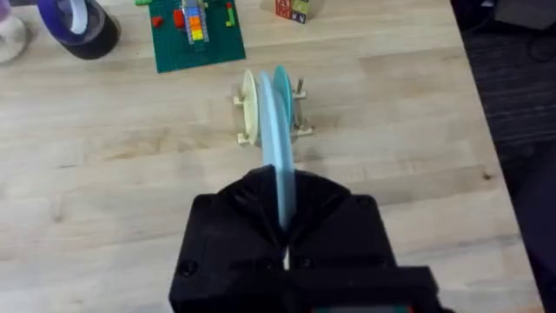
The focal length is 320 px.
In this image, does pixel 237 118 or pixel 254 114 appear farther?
pixel 237 118

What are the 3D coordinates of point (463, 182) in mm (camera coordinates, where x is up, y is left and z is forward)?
(-52, -314, 550)

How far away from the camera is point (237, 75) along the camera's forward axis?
577mm

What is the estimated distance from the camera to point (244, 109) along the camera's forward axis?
54.8 centimetres

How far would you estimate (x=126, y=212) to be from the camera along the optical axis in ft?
1.677

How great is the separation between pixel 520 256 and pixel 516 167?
1198 mm

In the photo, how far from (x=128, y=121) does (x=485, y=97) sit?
1.656 metres

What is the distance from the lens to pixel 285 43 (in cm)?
59.6

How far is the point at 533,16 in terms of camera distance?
146.5cm

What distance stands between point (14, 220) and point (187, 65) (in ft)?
1.219

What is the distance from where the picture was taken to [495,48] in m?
1.647

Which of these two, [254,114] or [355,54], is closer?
[254,114]

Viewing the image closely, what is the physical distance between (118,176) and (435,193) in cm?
53.3

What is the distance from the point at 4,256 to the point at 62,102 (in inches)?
10.16

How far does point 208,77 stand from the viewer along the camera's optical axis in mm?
572

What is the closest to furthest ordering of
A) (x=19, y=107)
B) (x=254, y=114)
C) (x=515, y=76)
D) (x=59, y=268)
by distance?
(x=254, y=114) → (x=59, y=268) → (x=19, y=107) → (x=515, y=76)

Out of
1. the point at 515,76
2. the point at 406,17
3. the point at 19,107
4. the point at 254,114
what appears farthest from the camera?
the point at 515,76

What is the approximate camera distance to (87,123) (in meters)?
0.542

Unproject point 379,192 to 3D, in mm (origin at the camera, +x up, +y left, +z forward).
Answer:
(-69, -164, 538)

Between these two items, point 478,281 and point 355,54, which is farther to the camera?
point 355,54

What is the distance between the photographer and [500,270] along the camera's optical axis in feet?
1.695

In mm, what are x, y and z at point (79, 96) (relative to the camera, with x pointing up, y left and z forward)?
(98, 353, 552)

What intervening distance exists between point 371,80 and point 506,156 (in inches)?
50.91
